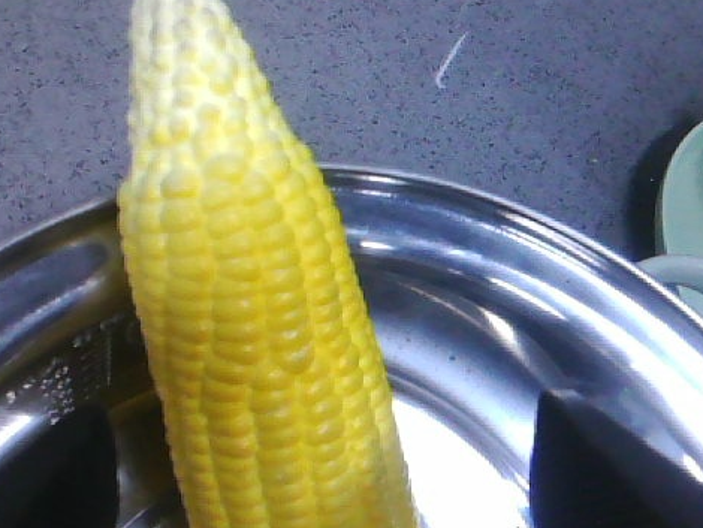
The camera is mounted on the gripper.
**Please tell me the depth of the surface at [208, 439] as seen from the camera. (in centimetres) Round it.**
about 13 cm

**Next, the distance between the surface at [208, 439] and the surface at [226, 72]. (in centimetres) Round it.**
about 6 cm

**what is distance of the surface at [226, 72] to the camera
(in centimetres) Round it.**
about 12 cm

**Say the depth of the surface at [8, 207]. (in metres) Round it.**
about 0.28 m

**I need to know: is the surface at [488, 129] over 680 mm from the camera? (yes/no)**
no

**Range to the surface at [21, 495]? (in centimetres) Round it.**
about 9 cm

